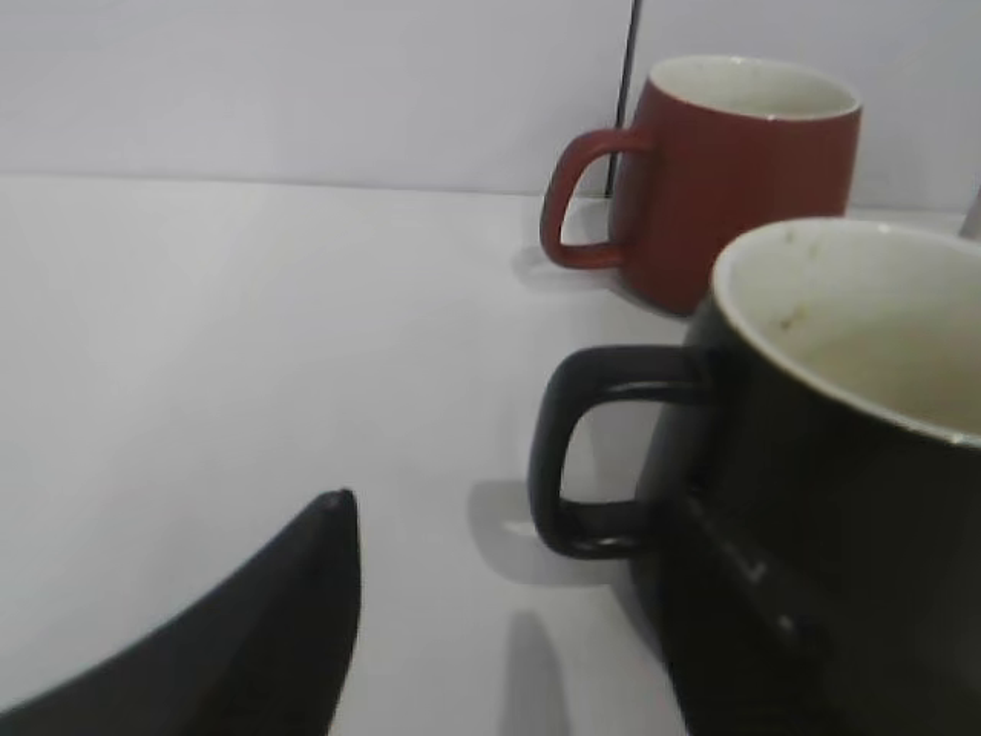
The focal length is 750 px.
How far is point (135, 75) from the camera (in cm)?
35.2
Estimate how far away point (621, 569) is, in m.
0.19
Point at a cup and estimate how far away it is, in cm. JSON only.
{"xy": [738, 144], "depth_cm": 25.7}
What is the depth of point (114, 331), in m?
0.27
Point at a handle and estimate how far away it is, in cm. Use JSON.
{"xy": [593, 376], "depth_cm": 15.3}
